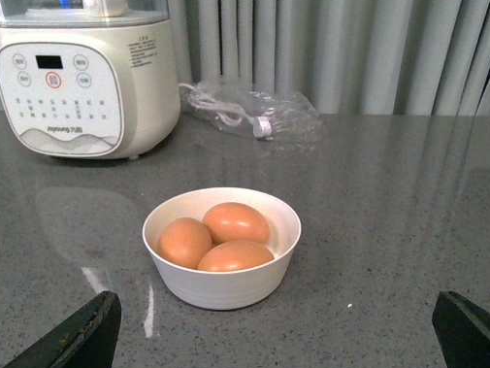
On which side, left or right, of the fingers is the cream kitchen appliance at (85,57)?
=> left
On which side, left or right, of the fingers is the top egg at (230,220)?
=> left
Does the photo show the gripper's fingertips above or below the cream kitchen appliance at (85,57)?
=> below
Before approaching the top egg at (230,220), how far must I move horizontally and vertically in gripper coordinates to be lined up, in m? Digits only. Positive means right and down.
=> -0.015, 0.089
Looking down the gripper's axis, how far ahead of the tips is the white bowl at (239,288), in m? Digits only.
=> 0.122
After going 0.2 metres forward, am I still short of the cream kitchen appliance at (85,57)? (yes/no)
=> yes
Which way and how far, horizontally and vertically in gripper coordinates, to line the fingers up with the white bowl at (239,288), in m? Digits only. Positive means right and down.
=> -0.008, 0.100
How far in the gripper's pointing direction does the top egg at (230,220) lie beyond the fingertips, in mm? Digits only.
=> 190
